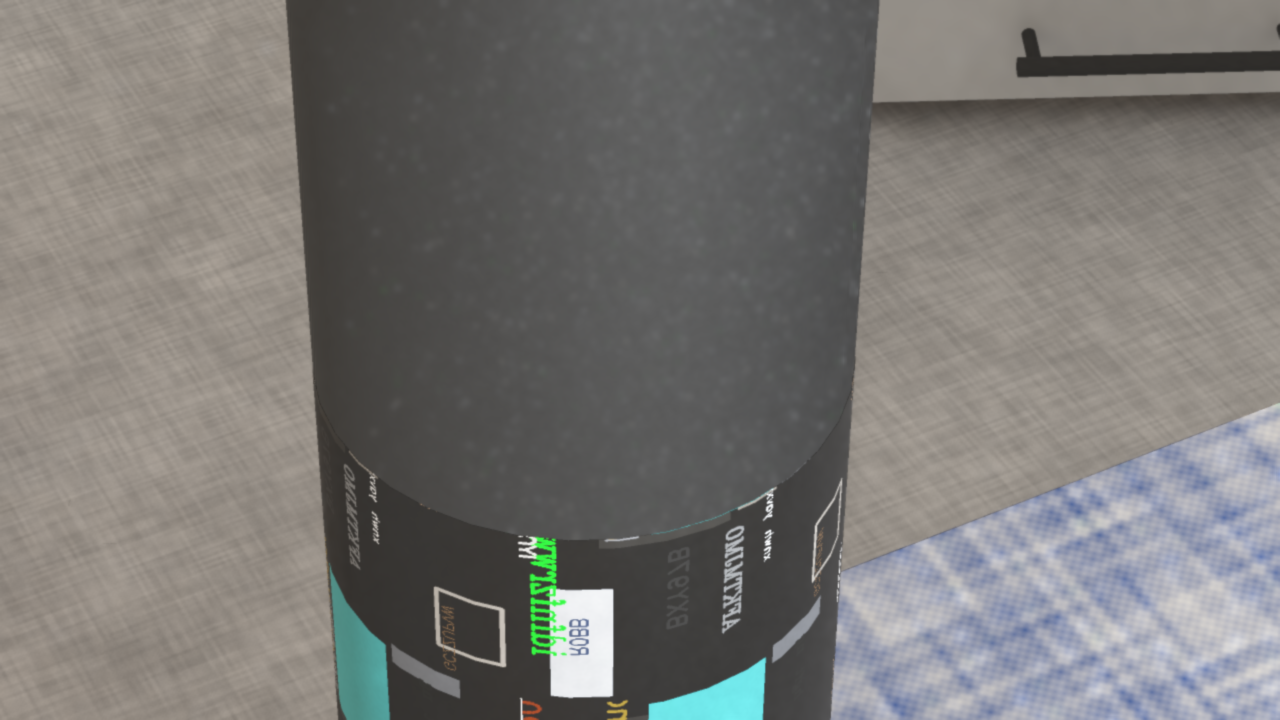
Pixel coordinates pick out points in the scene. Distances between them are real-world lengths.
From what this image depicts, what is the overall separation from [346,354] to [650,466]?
0.05 m

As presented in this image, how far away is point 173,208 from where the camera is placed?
1847 millimetres

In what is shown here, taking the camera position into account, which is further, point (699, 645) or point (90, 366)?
point (90, 366)

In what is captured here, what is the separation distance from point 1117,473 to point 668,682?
237 millimetres

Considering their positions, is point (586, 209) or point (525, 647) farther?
point (525, 647)

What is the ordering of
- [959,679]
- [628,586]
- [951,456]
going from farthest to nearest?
[951,456] → [959,679] → [628,586]

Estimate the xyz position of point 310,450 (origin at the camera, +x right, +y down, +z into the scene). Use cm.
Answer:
(-16.5, 4.5, 170.6)

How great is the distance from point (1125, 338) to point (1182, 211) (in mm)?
113

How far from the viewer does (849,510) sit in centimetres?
167.8

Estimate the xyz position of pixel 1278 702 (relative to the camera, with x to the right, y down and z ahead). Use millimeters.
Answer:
(132, 71, 707)

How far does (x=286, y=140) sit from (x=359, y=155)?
4.645 ft

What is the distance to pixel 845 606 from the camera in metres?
0.73

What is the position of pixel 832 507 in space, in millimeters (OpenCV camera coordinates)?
(31, 24, 554)

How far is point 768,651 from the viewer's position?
55.5 centimetres

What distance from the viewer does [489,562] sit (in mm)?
527

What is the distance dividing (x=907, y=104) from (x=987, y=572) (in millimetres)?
1205

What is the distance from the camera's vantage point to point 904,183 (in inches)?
73.58

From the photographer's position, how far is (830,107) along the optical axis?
48.9 centimetres

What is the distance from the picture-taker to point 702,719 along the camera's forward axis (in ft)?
1.82

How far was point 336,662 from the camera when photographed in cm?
58.8

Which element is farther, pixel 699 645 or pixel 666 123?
pixel 699 645

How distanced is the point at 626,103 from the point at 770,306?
0.160 ft

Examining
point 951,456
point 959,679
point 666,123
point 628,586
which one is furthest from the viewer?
point 951,456
